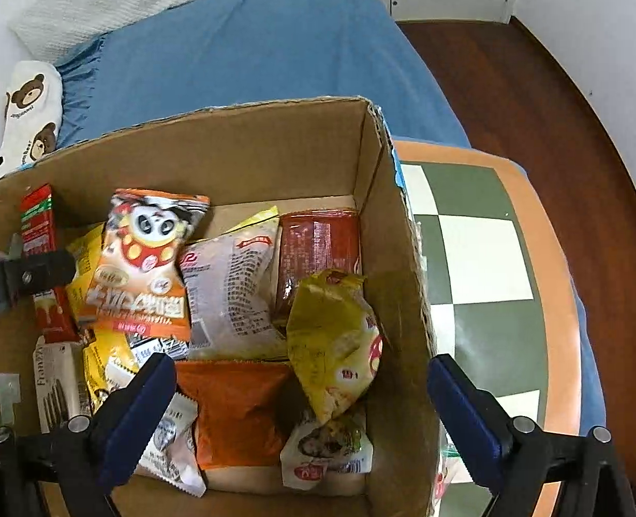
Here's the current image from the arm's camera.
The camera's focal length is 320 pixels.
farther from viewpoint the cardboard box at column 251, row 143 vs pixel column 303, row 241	Pixel column 303, row 241.
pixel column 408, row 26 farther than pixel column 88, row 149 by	45.0 inches.
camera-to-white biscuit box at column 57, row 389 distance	7.3 inches.
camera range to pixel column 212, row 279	7.7 inches.
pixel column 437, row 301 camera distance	8.9 inches.
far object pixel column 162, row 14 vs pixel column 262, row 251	Pixel column 162, row 14.
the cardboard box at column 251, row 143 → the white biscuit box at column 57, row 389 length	9.9 inches.
